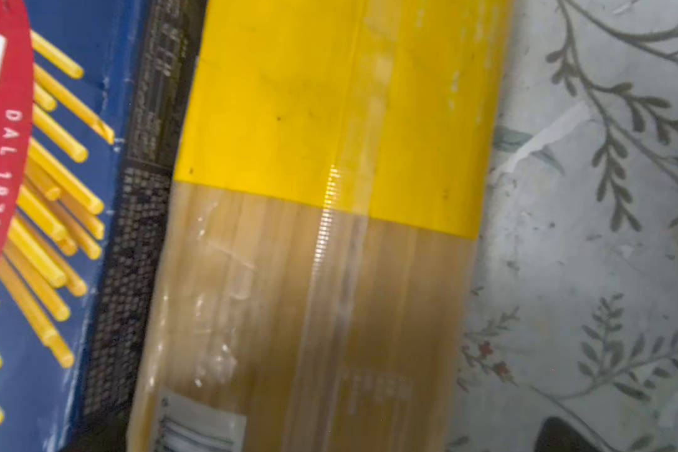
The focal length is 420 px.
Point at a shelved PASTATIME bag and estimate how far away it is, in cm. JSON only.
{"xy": [295, 394], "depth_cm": 9.7}
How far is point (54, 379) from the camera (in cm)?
9.5
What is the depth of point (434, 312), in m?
0.103
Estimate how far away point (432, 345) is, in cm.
10.4
